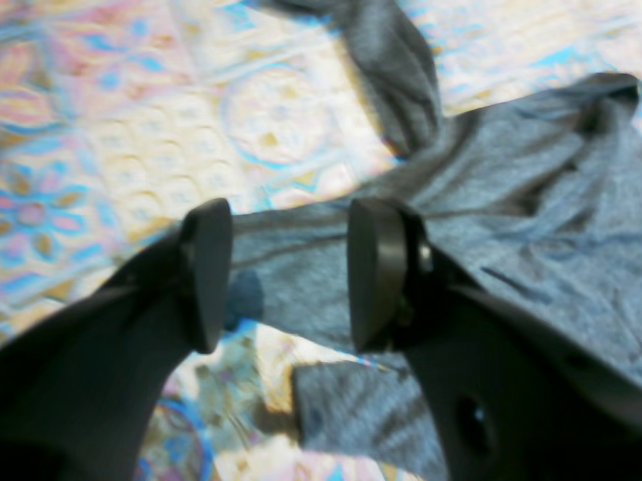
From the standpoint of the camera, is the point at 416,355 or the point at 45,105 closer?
the point at 416,355

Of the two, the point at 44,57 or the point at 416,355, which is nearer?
the point at 416,355

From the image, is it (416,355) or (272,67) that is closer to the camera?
(416,355)

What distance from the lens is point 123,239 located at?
0.238 m

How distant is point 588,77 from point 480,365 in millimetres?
399

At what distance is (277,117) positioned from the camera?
0.279 m

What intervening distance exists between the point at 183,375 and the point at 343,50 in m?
0.277

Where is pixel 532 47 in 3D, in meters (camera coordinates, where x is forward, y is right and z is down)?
(0.345, 0.195, -0.178)

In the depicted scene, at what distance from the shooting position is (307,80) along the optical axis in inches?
11.43

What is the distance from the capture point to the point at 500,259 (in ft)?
0.971

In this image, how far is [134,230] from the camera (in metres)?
0.241

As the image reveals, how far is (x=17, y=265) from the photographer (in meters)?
0.220

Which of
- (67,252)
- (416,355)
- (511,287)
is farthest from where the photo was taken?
(511,287)

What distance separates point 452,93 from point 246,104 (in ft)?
0.576

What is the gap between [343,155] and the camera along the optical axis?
0.285 m

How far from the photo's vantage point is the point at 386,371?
26.6 cm

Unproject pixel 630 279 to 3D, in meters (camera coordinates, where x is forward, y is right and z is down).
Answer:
(0.314, 0.258, 0.033)

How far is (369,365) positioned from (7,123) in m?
0.301

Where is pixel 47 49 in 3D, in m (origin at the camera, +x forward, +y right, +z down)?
(0.249, -0.196, -0.137)

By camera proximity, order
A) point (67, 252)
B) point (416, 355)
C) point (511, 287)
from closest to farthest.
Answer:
1. point (416, 355)
2. point (67, 252)
3. point (511, 287)

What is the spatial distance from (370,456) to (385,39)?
328 mm

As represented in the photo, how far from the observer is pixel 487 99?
1.064 ft

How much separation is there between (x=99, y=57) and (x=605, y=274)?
1.414ft
